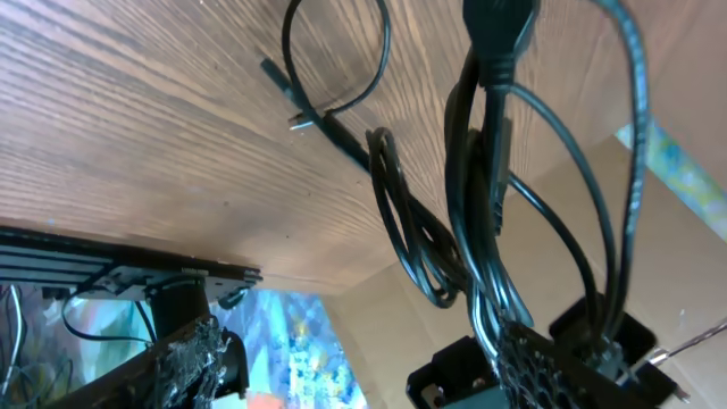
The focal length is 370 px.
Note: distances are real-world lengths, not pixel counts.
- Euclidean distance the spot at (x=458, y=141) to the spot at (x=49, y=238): 15.1 inches
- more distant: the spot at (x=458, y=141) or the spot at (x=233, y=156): the spot at (x=233, y=156)
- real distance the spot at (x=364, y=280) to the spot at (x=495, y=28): 34.8 inches
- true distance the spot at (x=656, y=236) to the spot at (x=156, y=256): 35.8 inches
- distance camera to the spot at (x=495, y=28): 3.5 inches
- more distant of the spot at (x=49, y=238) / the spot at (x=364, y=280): the spot at (x=364, y=280)
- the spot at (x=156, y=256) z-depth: 16.5 inches
